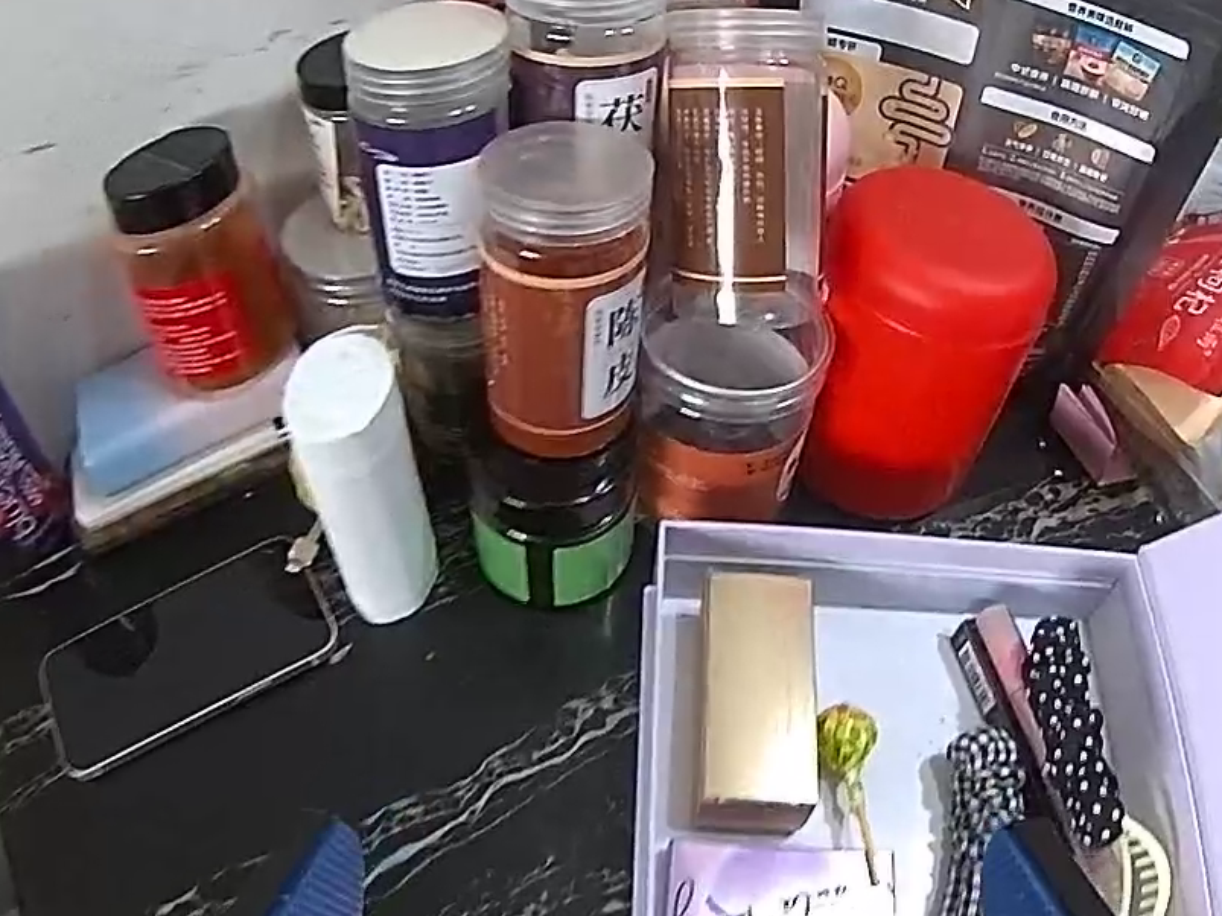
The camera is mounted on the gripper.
The gripper is over the purple card at (772, 910) and must go to the white bottle at (361, 477). Which way across the image should it move, left or right?
Left

Does the white bottle at (361, 477) sit sideways between the yellow lollipop and the image's right edge?
No

To set a cup down right next to the phone, which side of the image should it go on, right or left?
Left

If the purple card at (772, 910) slides left in the image, does the sideways gap between it and the phone get smaller?
Yes

